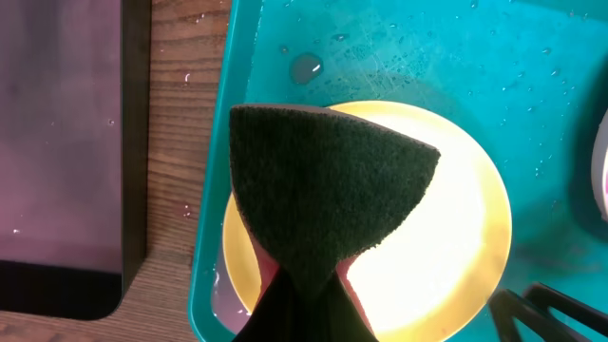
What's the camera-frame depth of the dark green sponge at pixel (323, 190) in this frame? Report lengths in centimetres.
7.5
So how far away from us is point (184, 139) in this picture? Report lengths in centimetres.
21.1
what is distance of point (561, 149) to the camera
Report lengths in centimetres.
20.6
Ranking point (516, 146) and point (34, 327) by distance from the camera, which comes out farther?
point (34, 327)
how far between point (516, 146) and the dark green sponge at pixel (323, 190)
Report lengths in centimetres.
19.1
